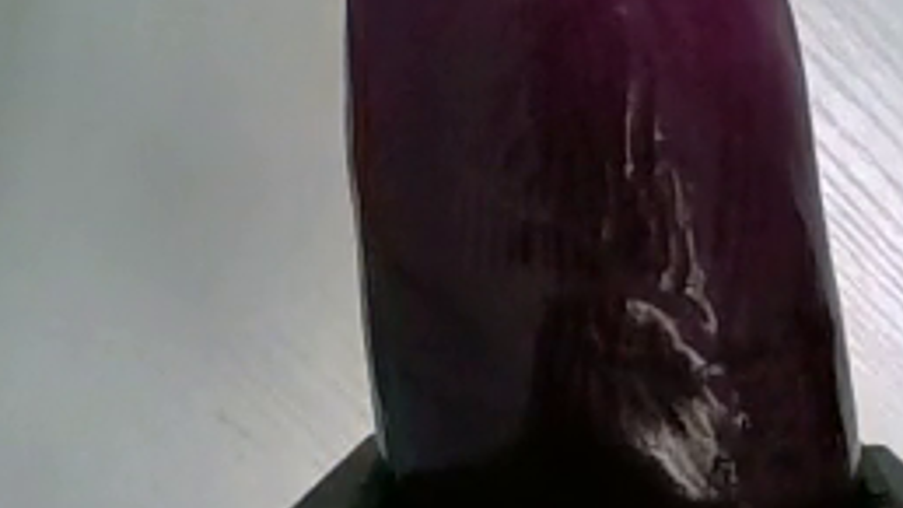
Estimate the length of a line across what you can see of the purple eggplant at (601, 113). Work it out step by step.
Physical size ≈ 4.1 cm
Edge pixels: (350, 147), (801, 87)
Size in pixels = √((801 - 350)² + (147 - 87)²) = 455 px
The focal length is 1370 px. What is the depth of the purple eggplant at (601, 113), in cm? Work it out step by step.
Distance from the camera = focal length · physical size / size in pixels = 1370 · 4.1 / 455 = 12.3 cm
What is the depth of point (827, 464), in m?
0.12
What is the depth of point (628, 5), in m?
0.11
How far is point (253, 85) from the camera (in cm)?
27.6
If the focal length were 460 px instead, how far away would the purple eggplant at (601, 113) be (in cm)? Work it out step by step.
Distance from the camera = focal length · physical size / size in pixels = 460 · 4.1 / 455 = 4.1 cm
